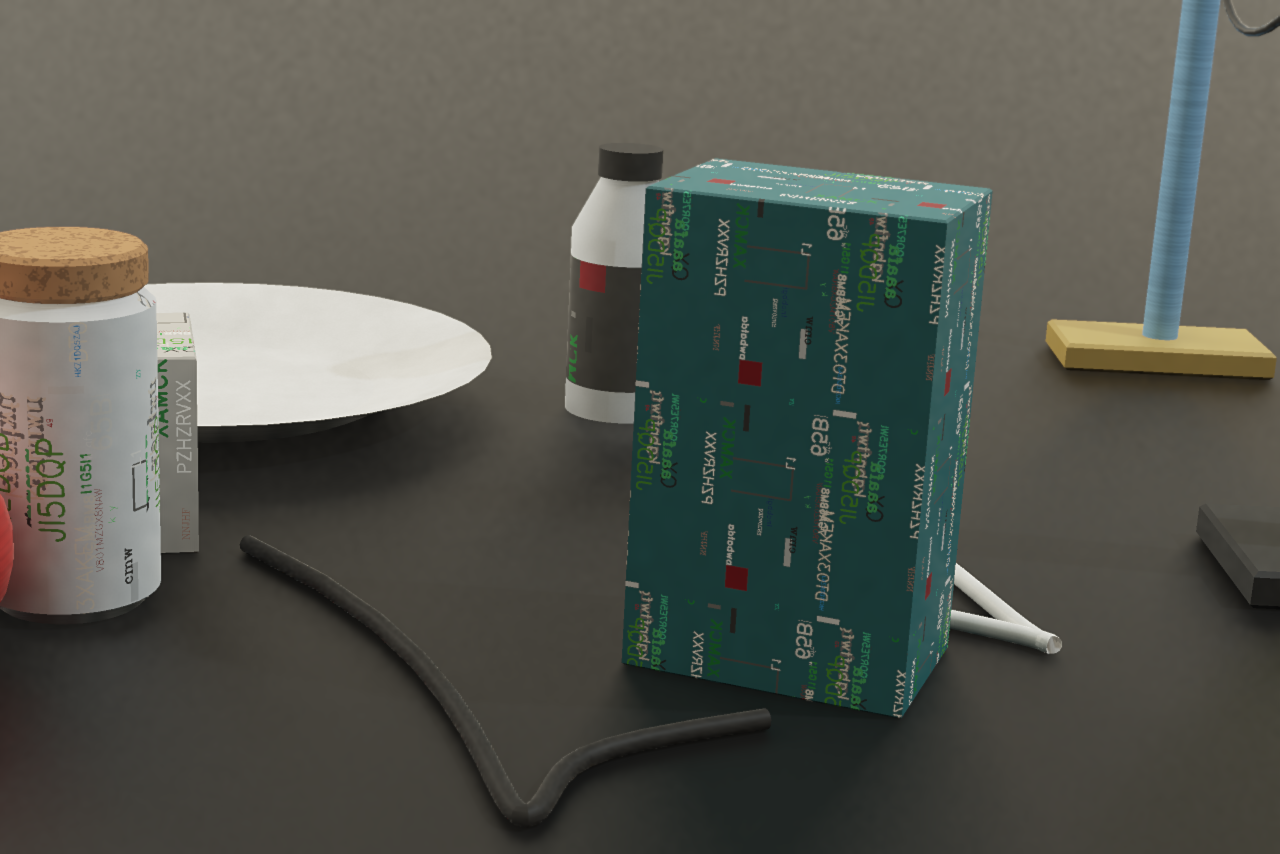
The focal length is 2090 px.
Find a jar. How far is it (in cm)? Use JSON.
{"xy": [78, 423], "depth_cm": 69.2}
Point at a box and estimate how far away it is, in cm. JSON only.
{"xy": [801, 428], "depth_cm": 66.2}
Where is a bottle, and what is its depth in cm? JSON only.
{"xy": [608, 285], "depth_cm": 96.5}
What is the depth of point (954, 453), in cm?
69.4
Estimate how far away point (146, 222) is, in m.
1.38
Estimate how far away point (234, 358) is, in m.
1.04
